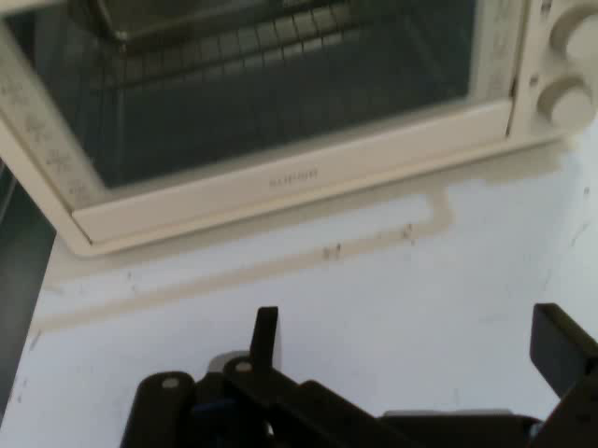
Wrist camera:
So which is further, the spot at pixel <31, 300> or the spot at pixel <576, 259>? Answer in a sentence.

I think the spot at pixel <31, 300>.

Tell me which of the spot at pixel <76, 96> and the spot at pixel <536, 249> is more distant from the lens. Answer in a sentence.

The spot at pixel <76, 96> is farther.

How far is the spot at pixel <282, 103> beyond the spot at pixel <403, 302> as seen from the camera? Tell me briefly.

Estimated 179 mm.

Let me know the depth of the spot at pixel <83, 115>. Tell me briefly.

Approximately 587 mm.

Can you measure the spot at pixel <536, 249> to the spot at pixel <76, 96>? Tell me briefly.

Best guess: 470 mm.

